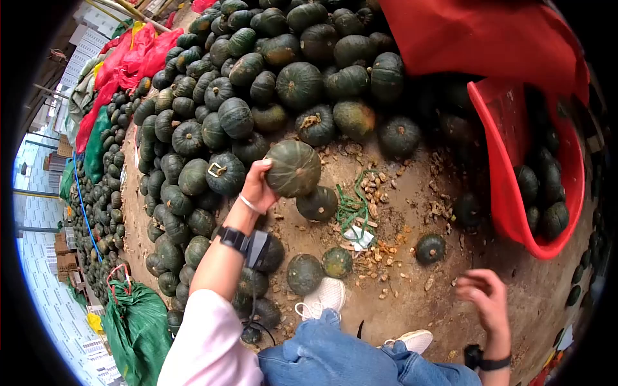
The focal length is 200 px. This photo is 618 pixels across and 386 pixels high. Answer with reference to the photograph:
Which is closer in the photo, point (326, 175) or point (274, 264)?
point (274, 264)

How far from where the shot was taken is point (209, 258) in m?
0.294

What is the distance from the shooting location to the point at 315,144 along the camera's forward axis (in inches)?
19.45

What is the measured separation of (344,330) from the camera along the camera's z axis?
0.478 m

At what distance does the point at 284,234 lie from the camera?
541 millimetres

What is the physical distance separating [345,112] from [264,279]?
1.621 ft

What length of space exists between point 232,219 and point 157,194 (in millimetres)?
509

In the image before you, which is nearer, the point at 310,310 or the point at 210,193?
the point at 310,310

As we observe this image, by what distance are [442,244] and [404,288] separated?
0.547 ft

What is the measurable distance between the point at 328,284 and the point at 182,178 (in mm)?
492

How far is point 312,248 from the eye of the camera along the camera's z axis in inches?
20.49

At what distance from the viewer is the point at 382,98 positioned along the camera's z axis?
391mm

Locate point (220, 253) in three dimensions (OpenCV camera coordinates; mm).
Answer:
(-166, 111, 301)

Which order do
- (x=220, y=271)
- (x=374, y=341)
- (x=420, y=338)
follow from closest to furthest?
(x=220, y=271), (x=420, y=338), (x=374, y=341)

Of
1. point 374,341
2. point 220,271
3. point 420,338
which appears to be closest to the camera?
point 220,271

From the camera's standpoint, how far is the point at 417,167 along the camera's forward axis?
1.558 ft

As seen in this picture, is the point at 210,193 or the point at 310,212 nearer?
the point at 310,212

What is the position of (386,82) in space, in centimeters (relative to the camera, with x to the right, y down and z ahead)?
(14.1, -21.4, 34.1)

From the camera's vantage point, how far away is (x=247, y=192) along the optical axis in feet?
1.145

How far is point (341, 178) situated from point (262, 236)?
0.268 metres

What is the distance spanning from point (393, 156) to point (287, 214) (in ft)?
1.070

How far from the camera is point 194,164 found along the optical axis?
485mm

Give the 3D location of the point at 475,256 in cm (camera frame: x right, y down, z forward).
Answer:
(45.7, 19.4, 40.9)
